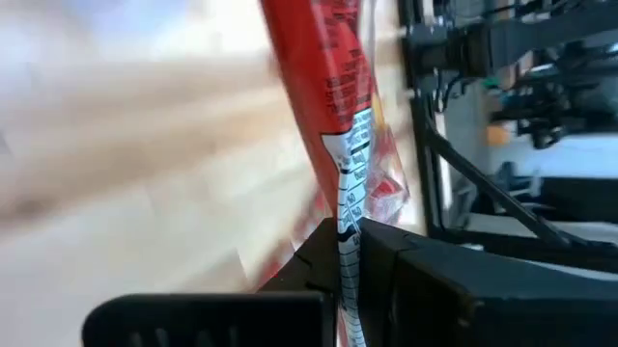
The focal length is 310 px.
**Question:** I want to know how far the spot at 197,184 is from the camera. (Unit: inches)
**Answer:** It's roughly 10.7 in from the lens.

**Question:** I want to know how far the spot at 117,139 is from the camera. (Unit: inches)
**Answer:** Its depth is about 8.6 in.

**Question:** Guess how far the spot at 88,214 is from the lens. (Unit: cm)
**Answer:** The depth is 20.3 cm.

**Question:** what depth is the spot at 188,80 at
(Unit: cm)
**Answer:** 26.6 cm or so.

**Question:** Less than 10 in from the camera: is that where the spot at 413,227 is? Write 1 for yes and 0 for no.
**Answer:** 0

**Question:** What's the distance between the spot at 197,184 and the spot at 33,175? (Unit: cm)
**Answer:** Best guess: 11.1 cm.

